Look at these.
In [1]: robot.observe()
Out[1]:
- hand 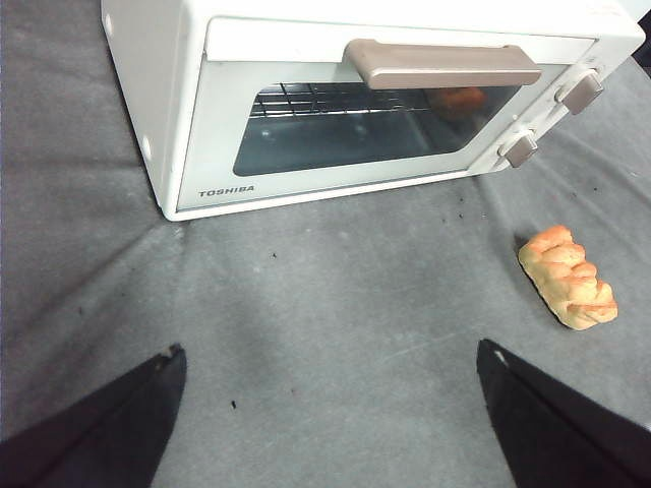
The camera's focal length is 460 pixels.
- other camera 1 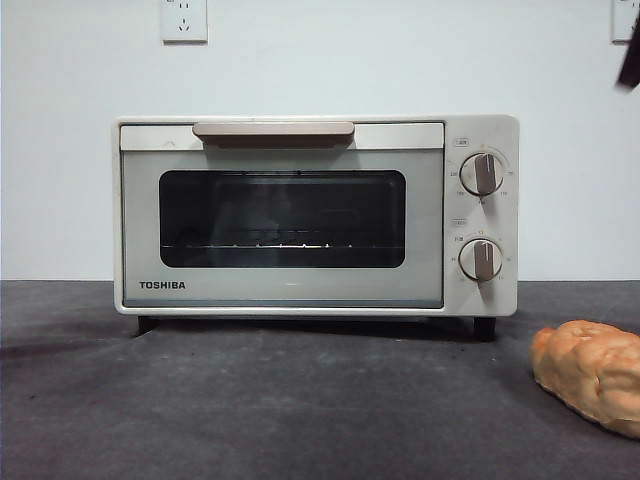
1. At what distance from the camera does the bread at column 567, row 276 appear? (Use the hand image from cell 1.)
44.0 centimetres
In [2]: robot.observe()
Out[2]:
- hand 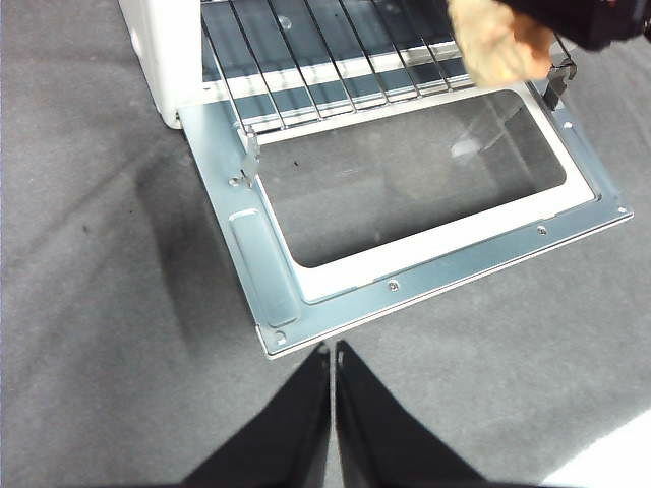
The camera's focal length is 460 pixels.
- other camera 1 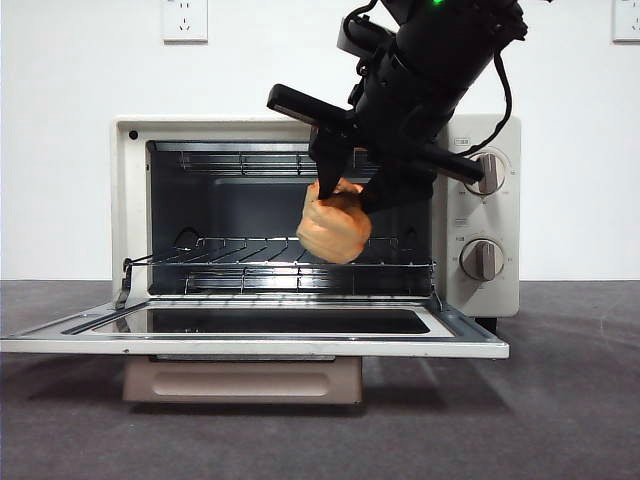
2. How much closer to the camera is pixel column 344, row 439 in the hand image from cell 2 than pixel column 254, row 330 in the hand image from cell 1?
24.4 centimetres
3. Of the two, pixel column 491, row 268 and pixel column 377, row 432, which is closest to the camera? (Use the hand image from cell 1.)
pixel column 377, row 432
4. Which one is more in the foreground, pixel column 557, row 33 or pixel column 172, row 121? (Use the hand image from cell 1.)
pixel column 172, row 121
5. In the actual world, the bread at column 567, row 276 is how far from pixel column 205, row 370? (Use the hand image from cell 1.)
33.7 centimetres
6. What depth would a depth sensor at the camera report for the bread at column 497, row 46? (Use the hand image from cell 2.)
26.6 centimetres
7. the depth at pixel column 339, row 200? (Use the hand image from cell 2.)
33.6 centimetres
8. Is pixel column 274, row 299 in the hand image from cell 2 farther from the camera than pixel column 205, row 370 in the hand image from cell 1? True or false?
false
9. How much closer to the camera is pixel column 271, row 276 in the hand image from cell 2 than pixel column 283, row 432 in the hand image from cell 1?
5.5 centimetres
